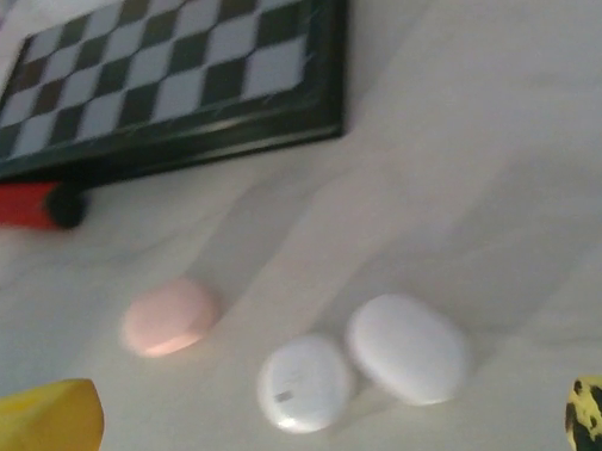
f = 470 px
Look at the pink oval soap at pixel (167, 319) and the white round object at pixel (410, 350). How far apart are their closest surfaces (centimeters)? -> 9.8
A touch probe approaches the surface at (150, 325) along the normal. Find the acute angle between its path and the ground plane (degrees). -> 83
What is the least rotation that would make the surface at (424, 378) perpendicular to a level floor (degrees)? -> 83
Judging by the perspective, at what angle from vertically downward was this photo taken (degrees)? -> 36
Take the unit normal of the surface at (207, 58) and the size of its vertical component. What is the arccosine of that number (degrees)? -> 1
